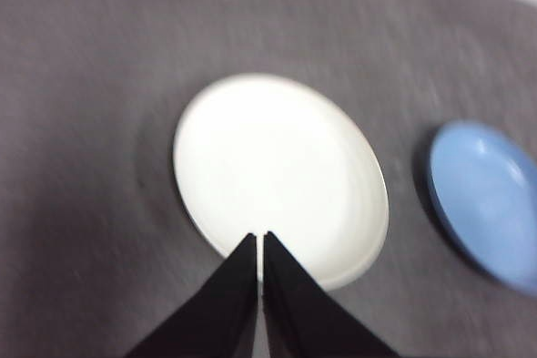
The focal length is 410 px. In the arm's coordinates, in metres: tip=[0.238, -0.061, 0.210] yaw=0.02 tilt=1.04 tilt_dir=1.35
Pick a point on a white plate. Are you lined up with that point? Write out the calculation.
White plate: at (280, 177)
Where the gripper would land if lowered straight down: (150, 356)
Offset right in the picture ≈ 0.093 m
Offset up in the picture ≈ 0.152 m
Picture right, in the arm's axes = (cos(yaw), sin(yaw)) = (cos(0.02), sin(0.02)) = (1.000, 0.020)
Picture up, in the arm's axes = (-sin(yaw), cos(yaw)) = (-0.020, 1.000)
Move = offset right · picture right + offset up · picture up = 0.093 · (1.000, 0.020) + 0.152 · (-0.020, 1.000) = (0.090, 0.154) m
New position = tip + move = (0.238, -0.061) + (0.090, 0.154) = (0.328, 0.093) m
Distance to move = √(0.090² + 0.154²) = 0.178 m
Lined up (within 0.02 m)? 0.178 ≥ 0.02, so no
